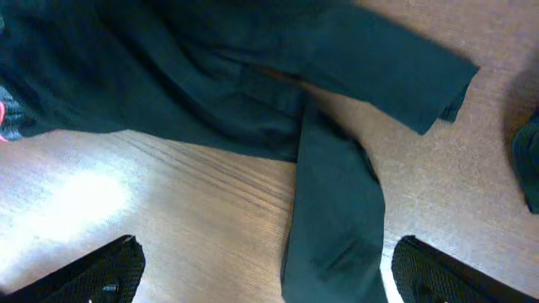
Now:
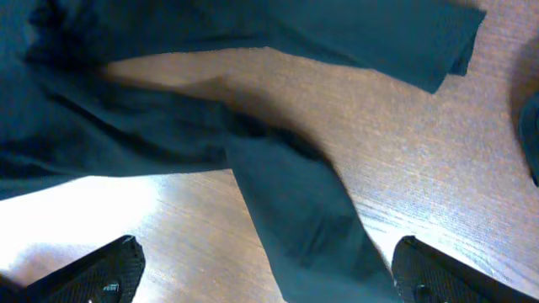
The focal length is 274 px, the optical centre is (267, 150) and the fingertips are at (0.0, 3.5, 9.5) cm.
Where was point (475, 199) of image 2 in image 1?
[472, 225]
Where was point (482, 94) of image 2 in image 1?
[476, 122]
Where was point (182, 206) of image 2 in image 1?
[182, 224]
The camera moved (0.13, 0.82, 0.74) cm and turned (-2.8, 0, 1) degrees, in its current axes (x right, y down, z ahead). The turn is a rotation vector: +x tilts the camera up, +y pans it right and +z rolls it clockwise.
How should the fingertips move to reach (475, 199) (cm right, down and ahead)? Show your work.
In image 1: (472, 225)
Lens distortion: small
With the camera's turn undone = (472, 225) rotated by (2.8, 0, -1) degrees = (471, 207)
Shift in y = 207 - 199 = 8 px, too small to triangulate
Estimated depth ~ 25.3 cm
Right of the camera ~ 19.5 cm
Down from the camera ~ 4.6 cm
Offset = (right, down, depth) - fingertips = (19.5, 4.6, 25.3) - (0.0, 3.5, 9.5) = (19.5, 1.1, 15.8) cm
Between the fingers? no
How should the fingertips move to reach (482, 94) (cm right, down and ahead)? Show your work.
In image 1: (476, 122)
Lens distortion: small
With the camera's turn undone = (476, 122) rotated by (2.8, 0, -1) degrees = (477, 105)
Shift in y = 105 - 94 = 11 px
Pixels from centre = 105 - 150 = -45 px
Depth = (focal length * move down - pixels from centre * move ahead) / shift = (274 * 0.82 - (-45) * 0.74) / 11 = (224.68 - (-33.3)) / 11 = 257.98 / 11 = 23.5 cm
Right of the camera ~ 18.7 cm
Down from the camera ~ -4.9 cm
Offset = (right, down, depth) - fingertips = (18.7, -4.9, 23.5) - (0.0, 3.5, 9.5) = (18.7, -8.4, 14.0) cm
Between the fingers? no
